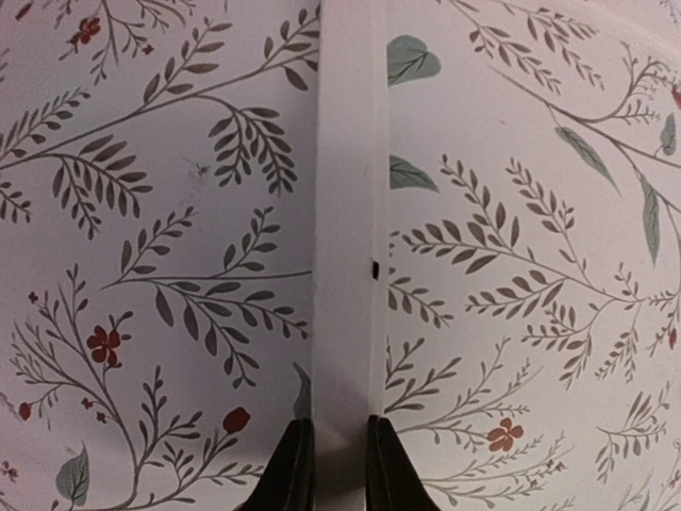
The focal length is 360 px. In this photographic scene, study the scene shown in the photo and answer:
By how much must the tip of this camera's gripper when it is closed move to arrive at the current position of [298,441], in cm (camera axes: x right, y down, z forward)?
(-1.0, -0.4, -1.1)

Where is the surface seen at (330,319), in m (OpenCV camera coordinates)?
(-0.002, 0.020, 0.103)

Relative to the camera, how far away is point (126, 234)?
0.319ft

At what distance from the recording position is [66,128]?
9.5 centimetres

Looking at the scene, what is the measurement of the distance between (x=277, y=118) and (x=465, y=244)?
7.0 centimetres

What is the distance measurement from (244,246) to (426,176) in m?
0.059

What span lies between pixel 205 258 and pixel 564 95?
144mm

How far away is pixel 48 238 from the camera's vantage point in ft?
0.308

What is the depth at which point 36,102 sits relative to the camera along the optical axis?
0.307 feet

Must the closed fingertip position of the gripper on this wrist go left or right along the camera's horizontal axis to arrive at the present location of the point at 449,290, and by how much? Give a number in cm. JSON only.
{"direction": "right", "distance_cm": 3.4}

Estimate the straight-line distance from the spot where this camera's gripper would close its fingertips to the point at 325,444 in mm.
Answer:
11

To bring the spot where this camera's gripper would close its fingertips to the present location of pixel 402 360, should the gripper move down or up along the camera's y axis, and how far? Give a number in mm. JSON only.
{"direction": "up", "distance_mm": 18}

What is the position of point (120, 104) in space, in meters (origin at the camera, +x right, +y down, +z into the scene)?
(-0.071, -0.048, 0.098)

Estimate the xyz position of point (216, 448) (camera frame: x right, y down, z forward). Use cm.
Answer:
(-3.8, 6.2, 9.8)

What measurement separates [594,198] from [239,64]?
0.451 feet

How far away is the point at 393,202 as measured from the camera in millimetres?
106

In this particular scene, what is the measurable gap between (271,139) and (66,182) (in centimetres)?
7.1

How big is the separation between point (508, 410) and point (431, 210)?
75mm

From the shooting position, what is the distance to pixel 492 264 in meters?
0.110

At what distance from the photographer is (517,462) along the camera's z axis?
110 mm

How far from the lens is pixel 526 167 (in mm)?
112

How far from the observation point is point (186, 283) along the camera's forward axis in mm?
99
